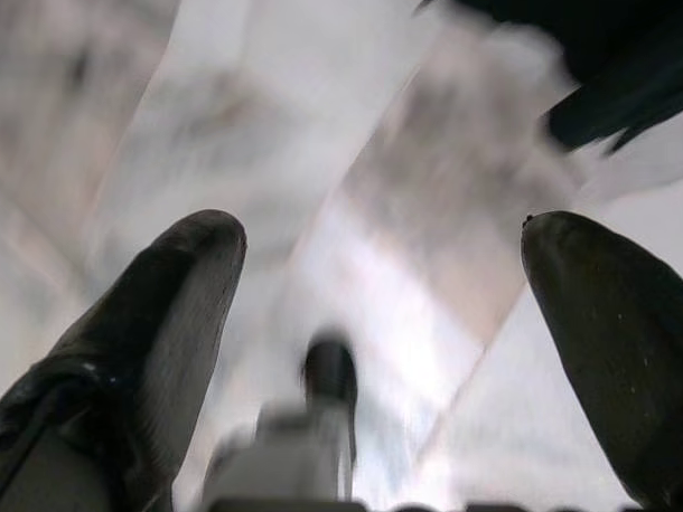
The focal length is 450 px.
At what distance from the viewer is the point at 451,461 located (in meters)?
0.618

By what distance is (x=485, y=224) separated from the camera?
663mm

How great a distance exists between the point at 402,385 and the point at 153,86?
0.616 metres

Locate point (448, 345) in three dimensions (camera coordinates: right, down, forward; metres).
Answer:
(0.151, 0.127, 0.642)

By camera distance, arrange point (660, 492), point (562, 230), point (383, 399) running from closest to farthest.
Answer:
point (660, 492)
point (562, 230)
point (383, 399)

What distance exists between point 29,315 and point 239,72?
1.572 ft

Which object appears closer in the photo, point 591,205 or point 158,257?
point 158,257

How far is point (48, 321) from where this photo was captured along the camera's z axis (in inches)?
25.84

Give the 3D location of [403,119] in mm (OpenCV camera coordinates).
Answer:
(95, -210, 689)

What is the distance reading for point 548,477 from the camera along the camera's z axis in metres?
0.615

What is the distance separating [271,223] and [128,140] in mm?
283

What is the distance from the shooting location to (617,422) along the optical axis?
0.243ft

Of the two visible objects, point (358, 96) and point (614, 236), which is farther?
point (358, 96)

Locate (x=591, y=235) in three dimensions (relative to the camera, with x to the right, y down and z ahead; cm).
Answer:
(4.6, -0.4, 8.2)

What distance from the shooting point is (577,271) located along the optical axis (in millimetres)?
82

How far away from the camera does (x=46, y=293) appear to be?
0.666 m

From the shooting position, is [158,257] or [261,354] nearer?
[158,257]

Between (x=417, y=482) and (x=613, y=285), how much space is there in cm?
62.4

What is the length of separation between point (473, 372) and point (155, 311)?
629mm

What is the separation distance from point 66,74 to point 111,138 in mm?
182

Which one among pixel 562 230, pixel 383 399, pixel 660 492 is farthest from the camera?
pixel 383 399

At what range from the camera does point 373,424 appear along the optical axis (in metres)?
0.628

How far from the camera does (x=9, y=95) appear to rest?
2.667ft
